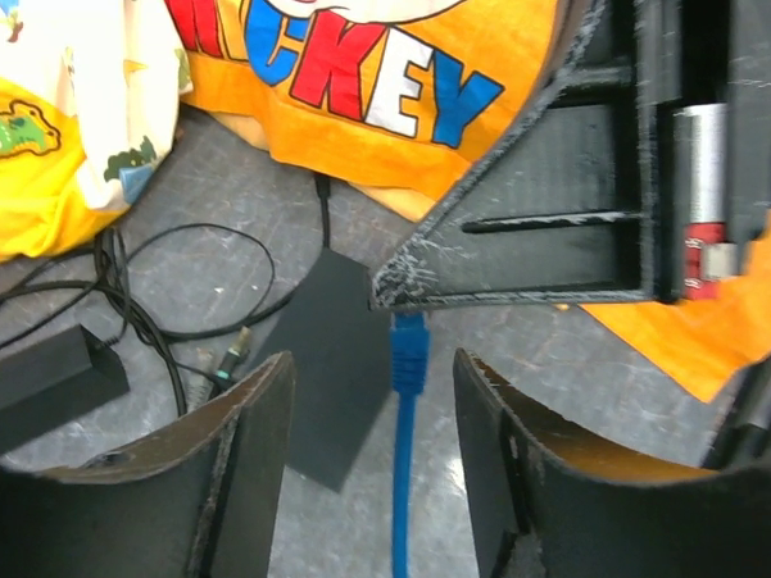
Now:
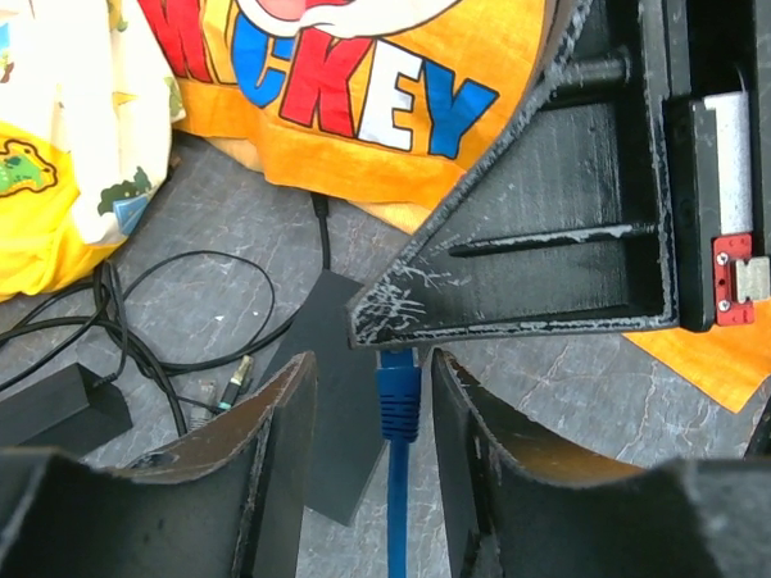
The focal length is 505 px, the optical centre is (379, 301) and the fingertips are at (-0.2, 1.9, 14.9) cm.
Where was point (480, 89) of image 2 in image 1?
[487, 81]
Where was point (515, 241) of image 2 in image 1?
[520, 221]
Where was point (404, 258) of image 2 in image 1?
[422, 231]
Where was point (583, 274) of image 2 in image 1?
[576, 253]
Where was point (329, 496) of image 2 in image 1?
[321, 464]
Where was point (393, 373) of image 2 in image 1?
[405, 332]
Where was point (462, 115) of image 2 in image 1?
[467, 106]
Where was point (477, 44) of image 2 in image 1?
[487, 38]
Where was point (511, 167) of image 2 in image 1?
[520, 156]
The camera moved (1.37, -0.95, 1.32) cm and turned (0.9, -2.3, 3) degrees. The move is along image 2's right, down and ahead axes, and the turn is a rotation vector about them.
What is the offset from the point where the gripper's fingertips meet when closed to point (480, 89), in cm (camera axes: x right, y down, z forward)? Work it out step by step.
In image 1: (487, 81)
Lens distortion: small
Without the rotation = (487, 81) rotated by (-0.9, 2.3, -3) degrees = (496, 83)
Parallax in x = 496 - 480 = 16 px
Pixels from centre = 496 - 379 = 117 px
Depth = (focal length · move right - pixels from centre · move ahead) / parallax = (505 · 1.37 - 117 · 1.32) / 16 = (691.85 - 154.44) / 16 = 537.41 / 16 = 33.6 cm
Right of the camera ≈ 6.8 cm
Down from the camera ≈ -14.3 cm
From the fingertips = (right, down, depth) - fingertips = (6.8, -14.3, 33.6) - (-0.2, 1.9, 14.9) = (7.0, -16.2, 18.7) cm
Is that point where the fingertips would close? no
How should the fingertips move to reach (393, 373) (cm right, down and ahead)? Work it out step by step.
In image 1: (405, 332)
Lens distortion: small
Without the rotation = (405, 332) rotated by (-0.9, 2.3, -3) degrees = (427, 338)
Parallax in y = 338 - 373 = -35 px
Pixels from centre = 338 - 301 = 37 px
Depth = (focal length · move down - pixels from centre · move ahead) / parallax = (505 · (-0.95) - 37 · 1.32) / (-35) = (-479.75 - 48.84) / (-35) = -528.59 / (-35) = 15.1 cm
Right of the camera = (x - centre x) · depth / focal length = (393 - 379) · 15.1 / 505 = 0.4 cm
Down from the camera = (y - centre y) · depth / focal length = (373 - 301) · 15.1 / 505 = 2.2 cm
From the fingertips = (right, down, depth) - fingertips = (0.4, 2.2, 15.1) - (-0.2, 1.9, 14.9) = (0.6, 0.3, 0.2) cm
Is that point where the fingertips would close? yes
